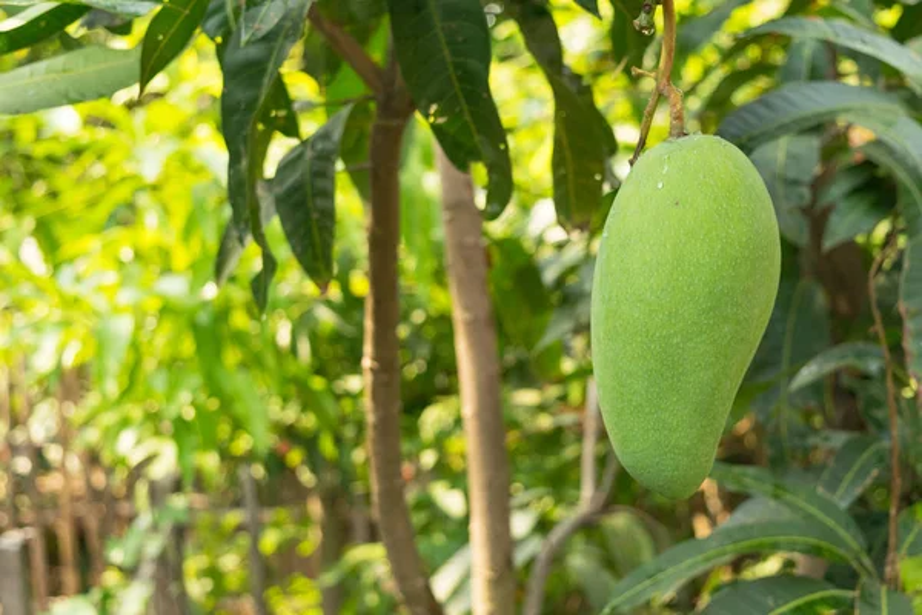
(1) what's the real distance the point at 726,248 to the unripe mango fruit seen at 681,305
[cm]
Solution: 2.8
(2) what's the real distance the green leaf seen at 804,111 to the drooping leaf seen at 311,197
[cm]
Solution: 29.2
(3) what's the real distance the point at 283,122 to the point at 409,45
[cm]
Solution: 9.5
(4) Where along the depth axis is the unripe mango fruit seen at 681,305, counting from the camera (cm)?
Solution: 60.5
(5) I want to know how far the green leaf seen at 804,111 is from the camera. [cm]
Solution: 92.4
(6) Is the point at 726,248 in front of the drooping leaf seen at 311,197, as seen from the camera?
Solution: yes
